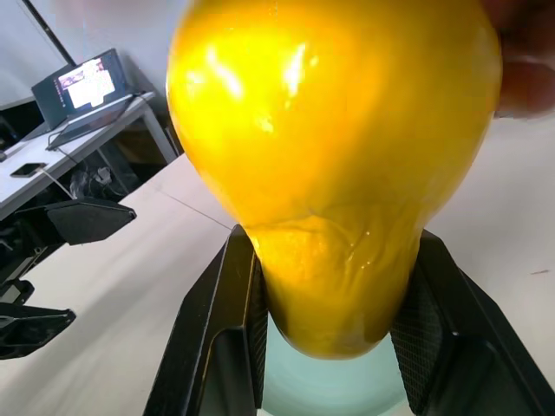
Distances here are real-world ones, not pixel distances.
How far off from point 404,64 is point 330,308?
0.045 meters

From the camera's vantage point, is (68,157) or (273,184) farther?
(68,157)

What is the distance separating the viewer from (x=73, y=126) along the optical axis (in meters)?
1.191

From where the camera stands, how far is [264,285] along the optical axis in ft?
0.232

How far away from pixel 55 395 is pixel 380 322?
1.377 feet

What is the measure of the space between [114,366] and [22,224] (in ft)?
0.709

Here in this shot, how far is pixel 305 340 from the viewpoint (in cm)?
7.0

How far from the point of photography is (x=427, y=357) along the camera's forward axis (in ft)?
0.203

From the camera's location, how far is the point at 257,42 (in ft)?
0.178

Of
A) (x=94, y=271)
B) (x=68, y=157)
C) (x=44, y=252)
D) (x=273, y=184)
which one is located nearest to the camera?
(x=273, y=184)

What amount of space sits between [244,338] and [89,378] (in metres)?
0.386

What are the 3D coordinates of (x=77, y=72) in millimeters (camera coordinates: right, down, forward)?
(-674, -467, 1168)

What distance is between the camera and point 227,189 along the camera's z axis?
0.061 metres

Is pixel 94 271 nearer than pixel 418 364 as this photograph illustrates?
No

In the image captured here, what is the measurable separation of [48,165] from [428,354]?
3.843ft

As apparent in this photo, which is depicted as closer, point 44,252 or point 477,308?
point 477,308

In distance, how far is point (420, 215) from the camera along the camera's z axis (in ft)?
0.195

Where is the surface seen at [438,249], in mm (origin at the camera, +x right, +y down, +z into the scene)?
(34, 9, 71)

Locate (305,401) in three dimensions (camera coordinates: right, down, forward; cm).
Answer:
(2.5, 14.7, 25.6)

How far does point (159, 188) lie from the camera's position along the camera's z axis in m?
0.655

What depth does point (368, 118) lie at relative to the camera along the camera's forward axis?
5.6 cm

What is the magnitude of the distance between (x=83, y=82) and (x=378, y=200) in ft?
4.563

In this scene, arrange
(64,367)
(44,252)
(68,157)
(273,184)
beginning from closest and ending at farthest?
(273,184) < (44,252) < (64,367) < (68,157)
